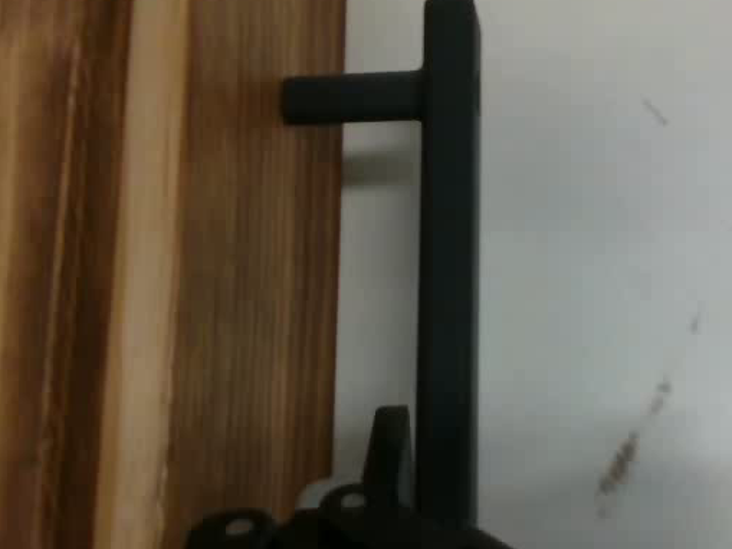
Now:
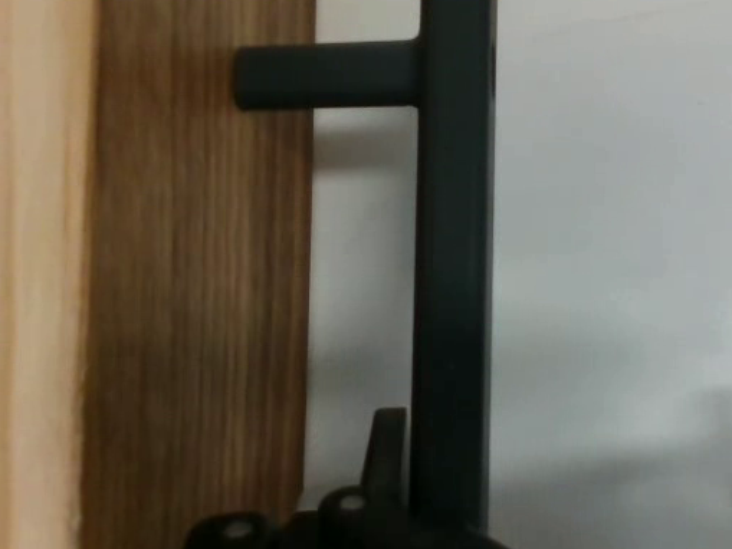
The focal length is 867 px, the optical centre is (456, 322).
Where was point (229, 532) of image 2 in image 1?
on the gripper
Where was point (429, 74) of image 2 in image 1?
moved
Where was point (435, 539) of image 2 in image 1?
on the gripper
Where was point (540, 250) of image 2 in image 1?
out of view
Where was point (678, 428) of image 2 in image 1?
out of view
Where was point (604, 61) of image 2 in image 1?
out of view
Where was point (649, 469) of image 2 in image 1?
out of view
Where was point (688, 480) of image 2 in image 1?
out of view
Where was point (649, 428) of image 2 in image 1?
out of view
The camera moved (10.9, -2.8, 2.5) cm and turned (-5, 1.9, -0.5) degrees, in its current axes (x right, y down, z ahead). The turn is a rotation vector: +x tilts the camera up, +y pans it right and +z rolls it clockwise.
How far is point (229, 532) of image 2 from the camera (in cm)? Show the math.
In image 1: it moves with the camera, so can't triangulate
Depth ≈ 12.6 cm
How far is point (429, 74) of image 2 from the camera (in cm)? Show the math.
In image 1: it moved, so can't triangulate
Depth ≈ 17.3 cm
